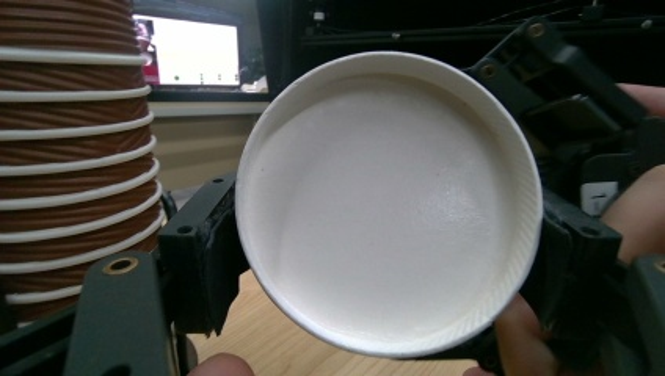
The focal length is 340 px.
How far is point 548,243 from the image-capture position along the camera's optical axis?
0.08 metres

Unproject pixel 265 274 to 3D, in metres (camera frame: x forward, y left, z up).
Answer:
(0.080, 0.016, -0.020)

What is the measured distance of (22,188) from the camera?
0.13m

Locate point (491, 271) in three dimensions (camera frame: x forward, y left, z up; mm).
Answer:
(81, -38, -20)

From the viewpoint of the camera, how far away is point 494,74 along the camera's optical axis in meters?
0.14

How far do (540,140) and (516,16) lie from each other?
3.679 ft

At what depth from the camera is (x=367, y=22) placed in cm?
131.7

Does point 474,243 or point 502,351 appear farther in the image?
point 502,351

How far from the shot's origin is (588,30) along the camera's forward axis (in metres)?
0.90

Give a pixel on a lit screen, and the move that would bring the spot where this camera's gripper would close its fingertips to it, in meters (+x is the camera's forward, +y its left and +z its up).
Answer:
(188, 50), offset (1.760, 0.804, 0.769)

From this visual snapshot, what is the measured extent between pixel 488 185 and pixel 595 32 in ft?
3.66

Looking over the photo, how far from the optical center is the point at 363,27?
133.4 centimetres

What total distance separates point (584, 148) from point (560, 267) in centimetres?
7.8

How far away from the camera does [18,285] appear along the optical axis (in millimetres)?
140

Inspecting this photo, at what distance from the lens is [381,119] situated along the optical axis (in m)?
0.09

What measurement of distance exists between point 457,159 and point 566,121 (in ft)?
0.23
